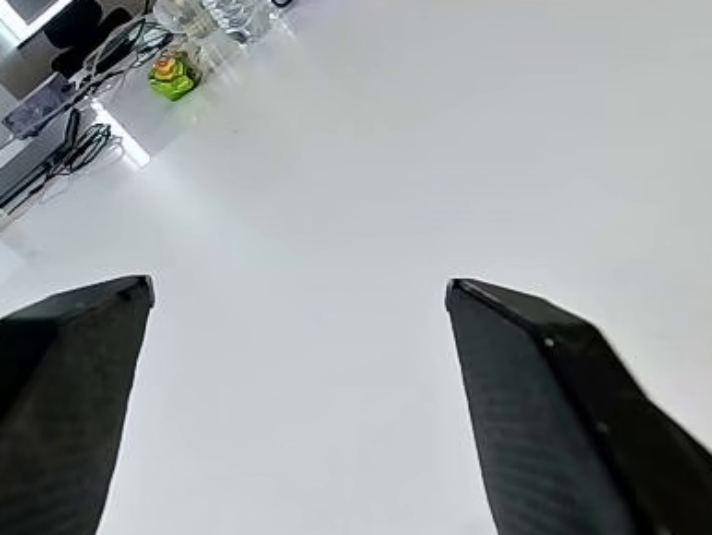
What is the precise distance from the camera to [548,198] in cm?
20.5

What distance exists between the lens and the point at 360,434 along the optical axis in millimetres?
175

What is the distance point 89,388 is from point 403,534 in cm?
10.2

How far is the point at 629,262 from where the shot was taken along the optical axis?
16.9cm

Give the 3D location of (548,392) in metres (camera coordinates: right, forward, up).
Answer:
(0.022, 0.067, -0.015)

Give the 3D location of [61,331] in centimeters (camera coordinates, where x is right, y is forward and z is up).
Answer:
(-3.7, 6.7, -0.8)

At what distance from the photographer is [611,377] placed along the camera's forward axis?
6.5cm

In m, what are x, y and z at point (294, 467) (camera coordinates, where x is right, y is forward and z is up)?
(-0.020, 0.180, -0.065)

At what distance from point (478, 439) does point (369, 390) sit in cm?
9.6

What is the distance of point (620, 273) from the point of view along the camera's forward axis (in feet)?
0.550

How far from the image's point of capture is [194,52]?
648mm

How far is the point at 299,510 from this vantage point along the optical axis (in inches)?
6.62

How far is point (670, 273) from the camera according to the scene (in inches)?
6.29

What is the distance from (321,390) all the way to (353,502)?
0.046 m

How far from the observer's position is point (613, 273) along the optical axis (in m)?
0.169
